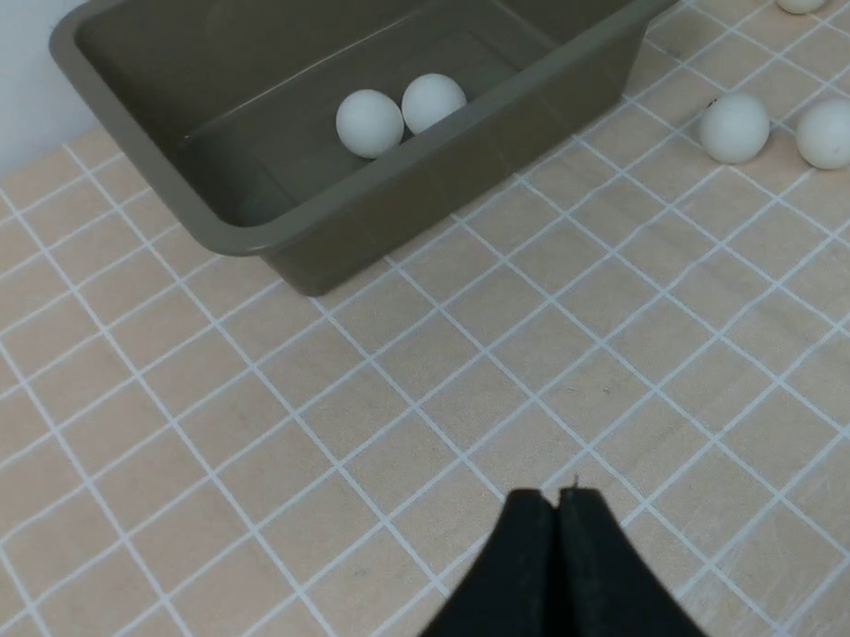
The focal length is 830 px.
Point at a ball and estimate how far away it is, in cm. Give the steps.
Position in the image: (732, 126)
Edges: (710, 104), (758, 152)
Size in pixels = √((758 - 710)² + (152 - 104)²) = 68 px
Real size ≈ 3.9 cm
Depth = focal length × real size / size in pixels = 830 × 3.9 / 68 = 47.6 cm
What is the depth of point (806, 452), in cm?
40.2
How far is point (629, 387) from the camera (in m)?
0.426
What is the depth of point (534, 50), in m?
0.568
